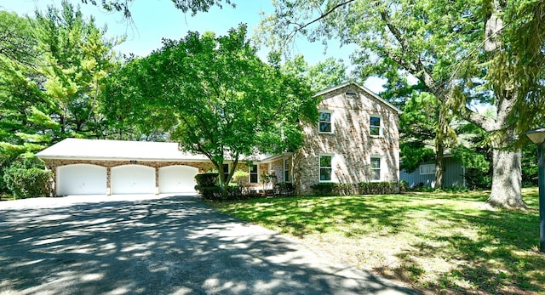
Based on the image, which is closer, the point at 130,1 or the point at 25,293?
the point at 25,293

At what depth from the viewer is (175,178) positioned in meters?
21.2

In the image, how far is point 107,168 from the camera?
63.3 ft

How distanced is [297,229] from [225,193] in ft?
27.2

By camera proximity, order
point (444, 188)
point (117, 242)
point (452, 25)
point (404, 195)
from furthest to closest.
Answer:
point (444, 188) → point (404, 195) → point (452, 25) → point (117, 242)

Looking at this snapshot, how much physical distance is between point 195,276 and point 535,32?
19.5 feet

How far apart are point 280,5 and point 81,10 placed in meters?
4.62

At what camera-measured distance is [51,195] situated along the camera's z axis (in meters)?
17.8

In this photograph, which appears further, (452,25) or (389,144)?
(389,144)

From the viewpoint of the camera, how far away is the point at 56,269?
178 inches

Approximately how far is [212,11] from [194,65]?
6.87m

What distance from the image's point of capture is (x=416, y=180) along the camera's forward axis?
80.4ft

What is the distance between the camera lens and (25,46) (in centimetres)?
655

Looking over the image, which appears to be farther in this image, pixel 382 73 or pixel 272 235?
pixel 382 73

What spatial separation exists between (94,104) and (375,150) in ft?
80.3

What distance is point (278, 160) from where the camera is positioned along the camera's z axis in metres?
20.6

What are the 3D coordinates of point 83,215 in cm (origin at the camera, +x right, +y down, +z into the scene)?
(-714, 258, 1042)

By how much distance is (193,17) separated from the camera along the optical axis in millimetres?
5832

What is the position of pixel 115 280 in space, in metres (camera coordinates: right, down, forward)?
(-2.32, 1.98, 4.07)

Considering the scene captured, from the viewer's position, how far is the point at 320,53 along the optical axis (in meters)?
11.3

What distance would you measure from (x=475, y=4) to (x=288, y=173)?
42.8 ft

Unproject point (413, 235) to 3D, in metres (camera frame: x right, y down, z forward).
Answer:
(3.31, 2.08, 6.47)

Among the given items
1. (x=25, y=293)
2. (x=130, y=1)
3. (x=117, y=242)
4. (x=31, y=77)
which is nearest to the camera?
(x=25, y=293)
